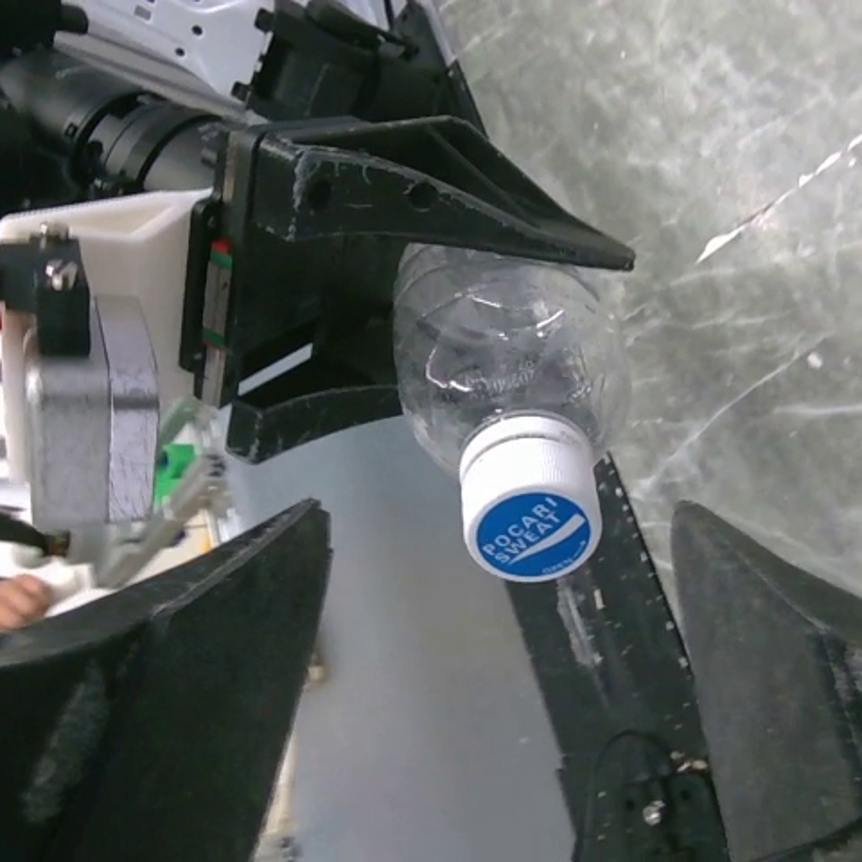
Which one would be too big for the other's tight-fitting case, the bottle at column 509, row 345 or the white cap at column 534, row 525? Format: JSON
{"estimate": "the bottle"}
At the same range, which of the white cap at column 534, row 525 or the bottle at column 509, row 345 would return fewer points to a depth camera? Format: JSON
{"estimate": "the white cap"}
